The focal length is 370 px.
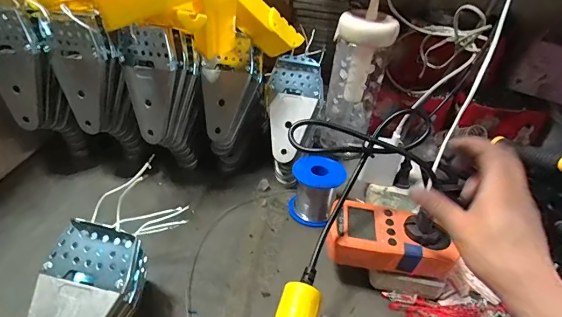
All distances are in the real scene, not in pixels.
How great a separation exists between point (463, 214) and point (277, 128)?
0.903 feet

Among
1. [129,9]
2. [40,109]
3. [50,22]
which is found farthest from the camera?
[40,109]

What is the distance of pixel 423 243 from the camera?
1.211ft

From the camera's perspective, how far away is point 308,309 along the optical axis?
0.297 metres

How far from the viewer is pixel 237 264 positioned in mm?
413

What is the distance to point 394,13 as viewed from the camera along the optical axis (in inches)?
21.07

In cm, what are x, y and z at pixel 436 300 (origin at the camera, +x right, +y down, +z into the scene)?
(16.6, 15.1, 39.3)

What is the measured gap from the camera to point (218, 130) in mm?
503

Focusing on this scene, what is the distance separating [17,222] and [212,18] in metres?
0.337

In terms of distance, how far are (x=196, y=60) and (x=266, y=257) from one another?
10.81 inches

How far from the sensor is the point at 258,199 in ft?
1.652

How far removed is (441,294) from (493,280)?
15.1 centimetres

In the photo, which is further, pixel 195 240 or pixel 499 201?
pixel 195 240

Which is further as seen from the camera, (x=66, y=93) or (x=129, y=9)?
(x=66, y=93)

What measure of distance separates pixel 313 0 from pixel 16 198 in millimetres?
624

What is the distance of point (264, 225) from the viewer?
0.465 metres

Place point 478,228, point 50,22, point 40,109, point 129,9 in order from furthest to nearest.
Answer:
1. point 40,109
2. point 50,22
3. point 129,9
4. point 478,228

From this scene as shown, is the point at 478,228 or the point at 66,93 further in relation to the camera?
the point at 66,93

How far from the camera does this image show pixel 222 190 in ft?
1.702

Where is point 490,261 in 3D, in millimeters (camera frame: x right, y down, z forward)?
(149, 73, 263)

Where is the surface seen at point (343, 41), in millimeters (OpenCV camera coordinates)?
(90, -169, 532)

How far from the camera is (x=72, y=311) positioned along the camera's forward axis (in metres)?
0.285

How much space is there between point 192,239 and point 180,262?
0.033 meters
